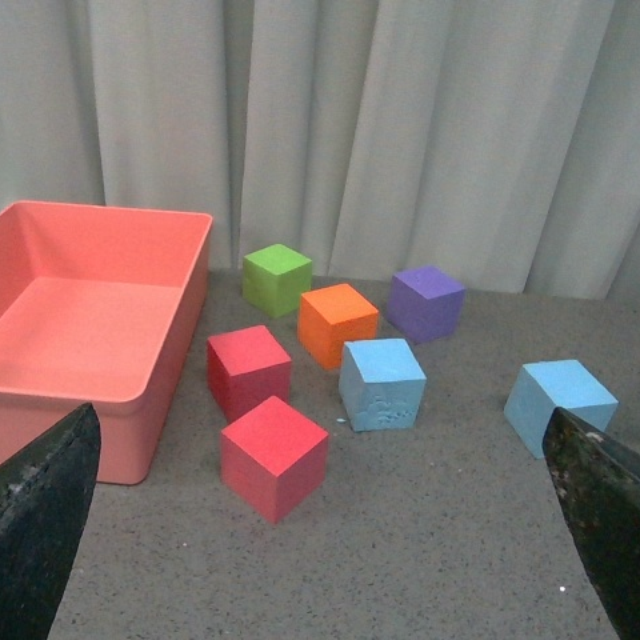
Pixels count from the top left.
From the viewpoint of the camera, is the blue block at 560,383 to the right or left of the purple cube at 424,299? Right.
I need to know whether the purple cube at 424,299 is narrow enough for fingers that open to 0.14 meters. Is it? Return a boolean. True
